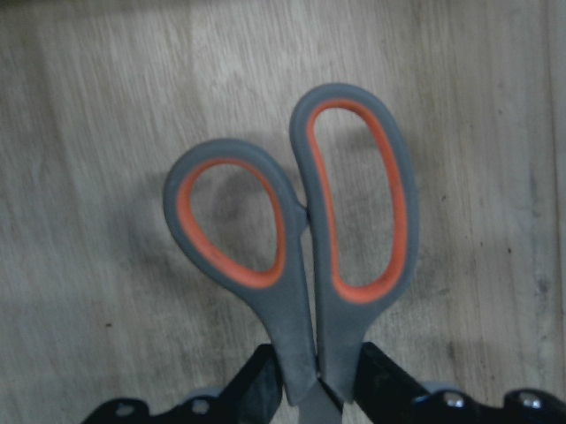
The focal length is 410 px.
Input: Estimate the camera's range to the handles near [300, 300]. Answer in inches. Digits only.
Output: 5.2
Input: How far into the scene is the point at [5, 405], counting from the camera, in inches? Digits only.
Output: 6.5
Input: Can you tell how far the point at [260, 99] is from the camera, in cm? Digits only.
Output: 15.5
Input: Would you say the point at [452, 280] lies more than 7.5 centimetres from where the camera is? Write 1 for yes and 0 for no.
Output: 1
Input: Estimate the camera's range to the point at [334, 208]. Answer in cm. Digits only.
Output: 16.6
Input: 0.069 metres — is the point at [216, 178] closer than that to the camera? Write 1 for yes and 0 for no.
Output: 0
